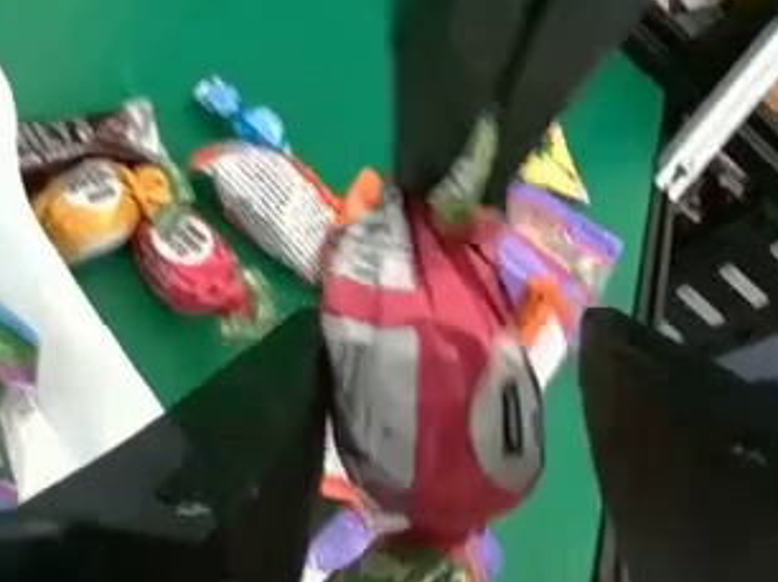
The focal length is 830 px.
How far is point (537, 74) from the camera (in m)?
0.089
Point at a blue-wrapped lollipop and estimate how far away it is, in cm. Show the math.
Position in the image: (255, 125)
Edge pixels: (195, 86), (288, 145)
Span in the image = sqrt((288 - 195)**2 + (145 - 86)**2) = 110 px
Real span ~ 4.3 cm
Distance = focal length * real span / span in the image = 830 * 4.3 / 110 = 32.4 cm
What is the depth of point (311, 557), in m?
0.242
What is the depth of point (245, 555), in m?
0.064
